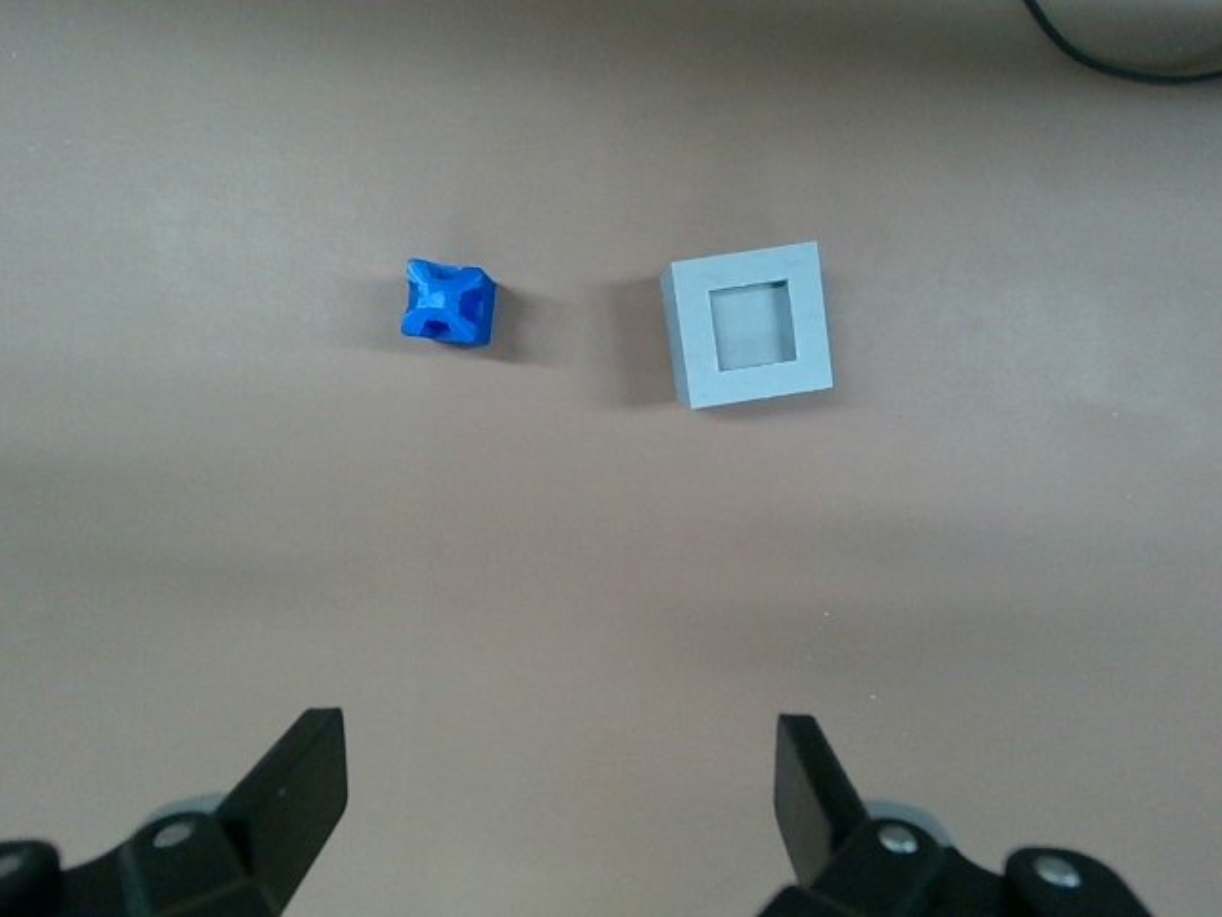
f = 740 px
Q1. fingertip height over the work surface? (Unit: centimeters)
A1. 38.4 cm.

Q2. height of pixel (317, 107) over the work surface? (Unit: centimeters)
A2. 0.0 cm.

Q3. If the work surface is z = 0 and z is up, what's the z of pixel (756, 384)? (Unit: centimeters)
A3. 8.0 cm.

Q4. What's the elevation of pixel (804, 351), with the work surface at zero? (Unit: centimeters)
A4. 7.9 cm.

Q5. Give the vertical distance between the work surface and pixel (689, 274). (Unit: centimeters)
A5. 7.8 cm.

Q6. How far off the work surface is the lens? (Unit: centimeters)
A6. 53.1 cm.

